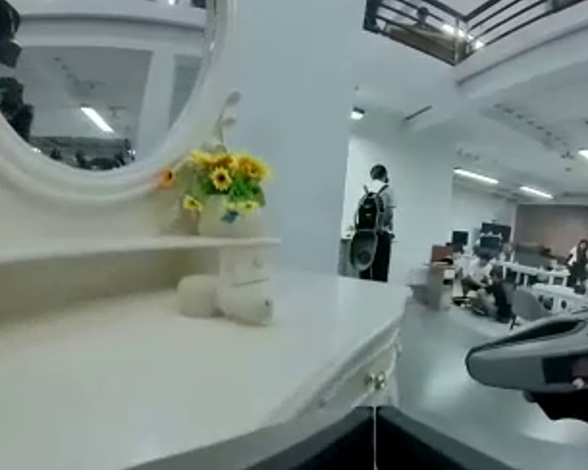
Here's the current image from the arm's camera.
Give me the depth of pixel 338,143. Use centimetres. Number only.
98.4

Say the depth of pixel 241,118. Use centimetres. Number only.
70.7

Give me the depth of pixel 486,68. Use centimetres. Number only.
223.0

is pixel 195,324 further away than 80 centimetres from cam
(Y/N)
N

